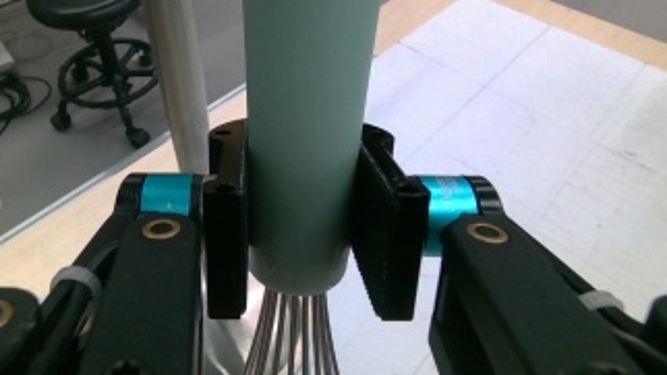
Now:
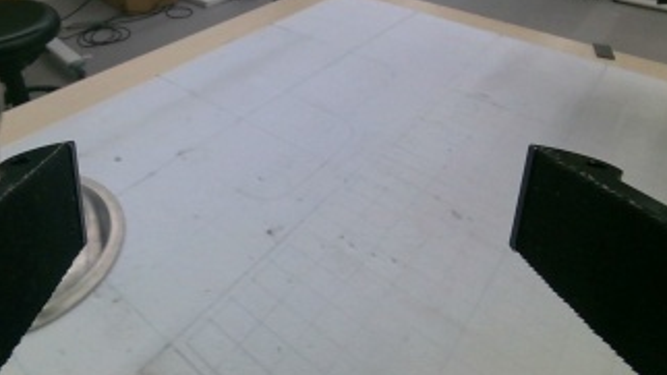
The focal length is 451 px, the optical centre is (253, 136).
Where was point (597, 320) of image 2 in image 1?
on the gripper
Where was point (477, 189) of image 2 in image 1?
[629, 278]
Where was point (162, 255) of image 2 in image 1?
[349, 335]
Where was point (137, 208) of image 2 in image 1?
hidden
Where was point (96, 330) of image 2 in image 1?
out of view
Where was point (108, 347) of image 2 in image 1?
out of view
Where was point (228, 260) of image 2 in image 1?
[408, 344]
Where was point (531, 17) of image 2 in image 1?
out of view
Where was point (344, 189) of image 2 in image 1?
hidden
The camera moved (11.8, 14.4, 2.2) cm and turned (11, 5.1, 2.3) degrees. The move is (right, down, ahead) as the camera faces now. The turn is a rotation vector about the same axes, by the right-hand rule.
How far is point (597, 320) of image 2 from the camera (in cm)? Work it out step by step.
Match in image 1: it moves with the camera, so can't triangulate
Depth: about 7.3 cm
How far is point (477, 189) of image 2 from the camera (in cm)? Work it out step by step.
Match in image 1: (629, 278)
Lens distortion: small
With the camera's turn undone = (629, 278) rotated by (-11, -5.1, -2.3) degrees = (598, 351)
Parallax in y = 351 - 189 = 162 px
Pixels from centre = 351 - 136 = 215 px
Depth = (focal length * move down - pixels from centre * move ahead) / parallax = (451 * 14.4 - 215 * 2.2) / 162 = (6494.4 - 473) / 162 = 6021.4 / 162 = 37.2 cm
